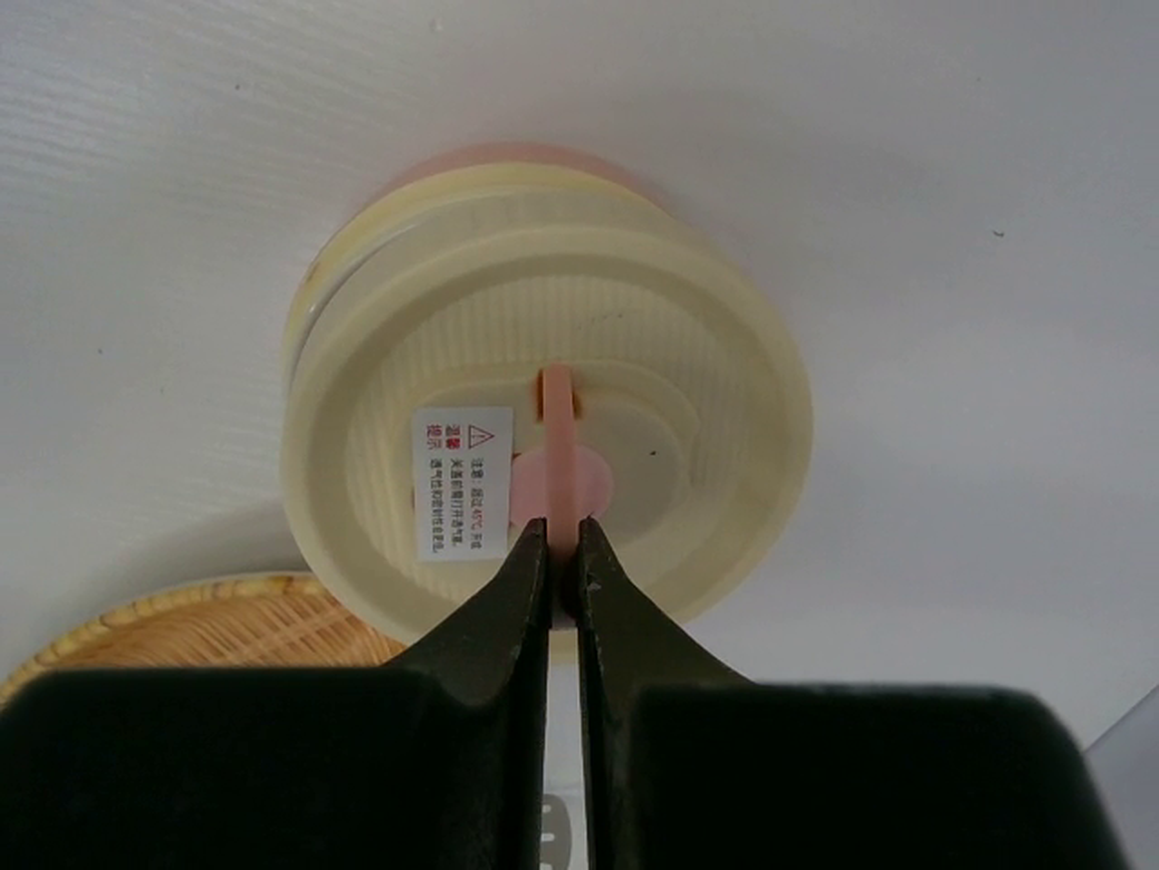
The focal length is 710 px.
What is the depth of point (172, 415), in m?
0.219
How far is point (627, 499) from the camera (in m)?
0.155
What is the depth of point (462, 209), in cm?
13.3
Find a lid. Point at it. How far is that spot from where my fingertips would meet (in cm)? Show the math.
Where the fingertips would meet: at (561, 537), depth ~ 14.9 cm
Lid: at (698, 390), depth ~ 14.5 cm
Ahead = object depth - fingertip depth = 14.5 - 14.9 = -0.4 cm
Right of the fingertips ~ 2.8 cm
Down from the fingertips ~ -3.0 cm
Total distance = sqrt(ahead**2 + right**2 + down**2) = sqrt((-0.4)**2 + 2.8**2 + (-3.0)**2) = 4.1 cm
